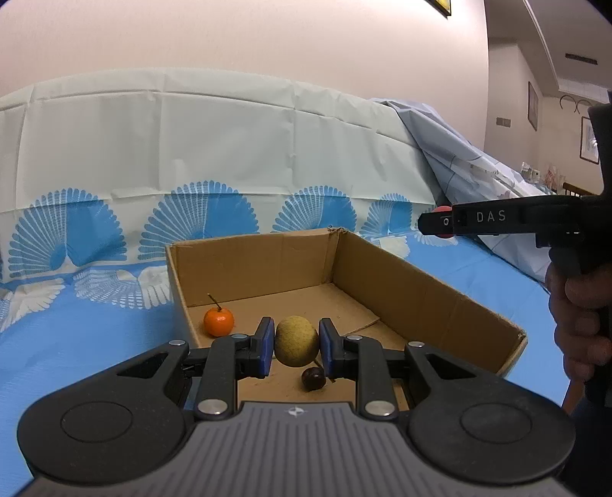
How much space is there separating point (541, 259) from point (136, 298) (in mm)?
1059

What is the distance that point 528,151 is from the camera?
219.8 cm

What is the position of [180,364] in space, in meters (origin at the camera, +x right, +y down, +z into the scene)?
(-0.038, 0.035, 0.081)

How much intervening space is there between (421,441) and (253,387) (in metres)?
0.27

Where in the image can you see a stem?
(214, 300)

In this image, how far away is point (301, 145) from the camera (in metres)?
0.68

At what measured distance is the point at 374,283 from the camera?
0.42 meters

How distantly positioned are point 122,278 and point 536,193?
1.37 meters

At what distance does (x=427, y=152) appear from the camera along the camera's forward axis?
36.70 inches

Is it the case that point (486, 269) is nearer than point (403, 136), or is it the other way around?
point (486, 269)

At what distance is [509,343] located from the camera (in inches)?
9.23

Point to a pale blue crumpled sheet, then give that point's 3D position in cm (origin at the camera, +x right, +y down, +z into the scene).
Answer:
(459, 153), at (57.6, -36.9, 85.5)

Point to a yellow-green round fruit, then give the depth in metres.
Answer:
[296, 340], 0.129 metres

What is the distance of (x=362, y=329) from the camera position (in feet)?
1.29

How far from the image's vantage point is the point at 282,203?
677 mm

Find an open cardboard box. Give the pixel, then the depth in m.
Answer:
[420,294], 0.349 m

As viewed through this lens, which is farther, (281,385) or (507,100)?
(507,100)

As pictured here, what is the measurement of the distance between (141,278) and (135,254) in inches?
2.20

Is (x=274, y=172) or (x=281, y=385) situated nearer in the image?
(x=281, y=385)

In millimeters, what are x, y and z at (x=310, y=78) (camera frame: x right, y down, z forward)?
(40, -569, 782)

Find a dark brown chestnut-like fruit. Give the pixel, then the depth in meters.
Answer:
[313, 379], 0.279 meters

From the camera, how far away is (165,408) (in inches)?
2.21
